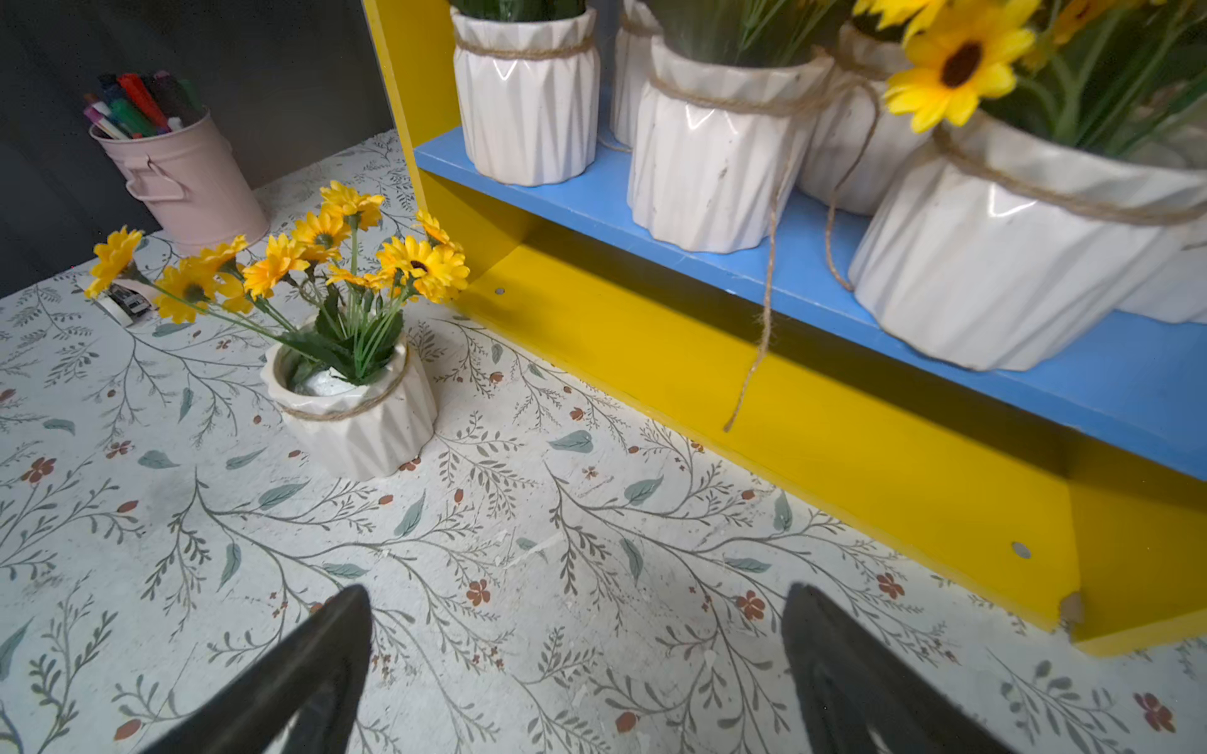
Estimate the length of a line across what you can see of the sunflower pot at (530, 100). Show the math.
Physical span ≈ 8.5 cm
Opposite edges: (458, 97), (597, 96)
Span in the image = √((597 − 458)² + (97 − 96)²) = 139 px
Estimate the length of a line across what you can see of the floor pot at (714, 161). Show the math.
Physical span ≈ 8.3 cm
Opposite edges: (634, 137), (798, 165)
Span in the image = √((798 − 634)² + (165 − 137)²) = 166 px
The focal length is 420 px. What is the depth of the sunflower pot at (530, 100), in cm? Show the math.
Depth = focal length × physical span / span in the image = 420 × 8.5 / 139 = 25.7 cm
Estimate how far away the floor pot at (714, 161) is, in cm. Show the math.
Depth = focal length × physical span / span in the image = 420 × 8.3 / 166 = 21.0 cm
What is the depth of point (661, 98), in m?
0.20
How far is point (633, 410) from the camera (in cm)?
34.7
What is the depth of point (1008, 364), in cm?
17.9
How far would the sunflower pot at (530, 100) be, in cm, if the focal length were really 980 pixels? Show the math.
Depth = focal length × physical span / span in the image = 980 × 8.5 / 139 = 59.9 cm
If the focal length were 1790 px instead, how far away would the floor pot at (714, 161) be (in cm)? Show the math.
Depth = focal length × physical span / span in the image = 1790 × 8.3 / 166 = 89.5 cm
